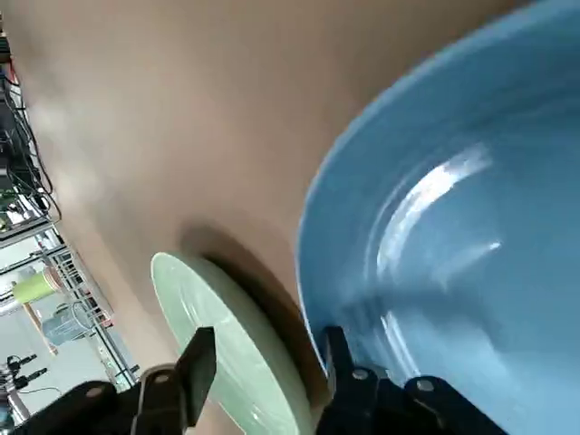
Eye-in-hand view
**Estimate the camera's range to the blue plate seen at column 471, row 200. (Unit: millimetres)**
102mm

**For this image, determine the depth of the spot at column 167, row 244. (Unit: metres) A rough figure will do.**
0.35m

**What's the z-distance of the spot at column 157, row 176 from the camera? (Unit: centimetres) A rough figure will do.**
29cm

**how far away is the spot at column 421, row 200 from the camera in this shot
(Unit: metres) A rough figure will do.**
0.11m

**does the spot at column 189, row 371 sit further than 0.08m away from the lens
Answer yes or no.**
Yes

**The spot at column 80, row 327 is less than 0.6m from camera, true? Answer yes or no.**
No

